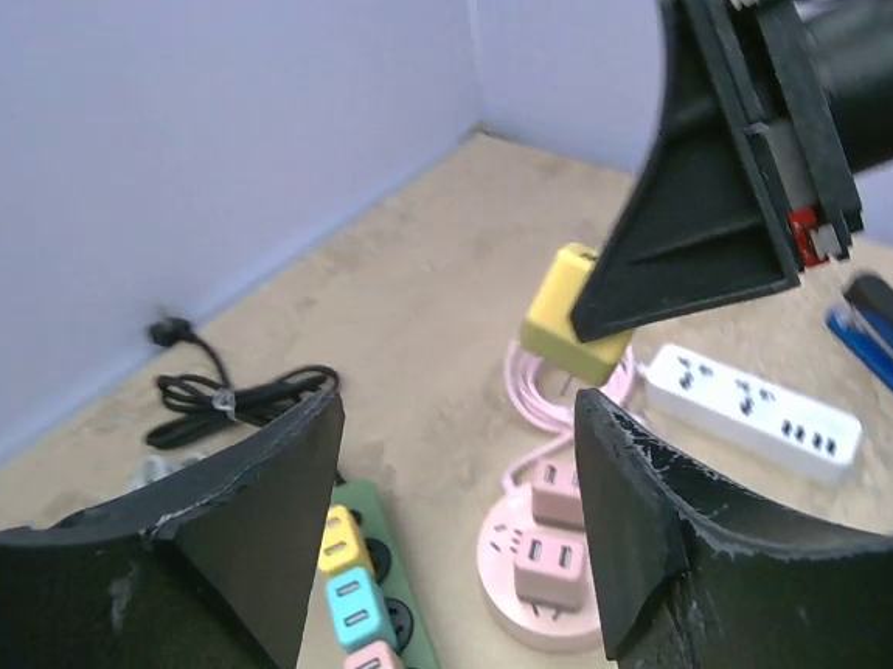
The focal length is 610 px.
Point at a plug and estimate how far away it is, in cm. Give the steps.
Pixel: (550, 561)
Opposite edges: (550, 533), (550, 606)
Size in pixels = 606 - 533 = 73 px
Actual size ~ 4.5 cm
Depth = focal length * actual size / size in pixels = 610 * 4.5 / 73 = 37.6 cm
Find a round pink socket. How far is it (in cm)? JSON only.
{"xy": [547, 629], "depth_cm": 36.1}
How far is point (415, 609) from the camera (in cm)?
37.8
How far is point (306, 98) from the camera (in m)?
0.69
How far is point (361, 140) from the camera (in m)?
0.77
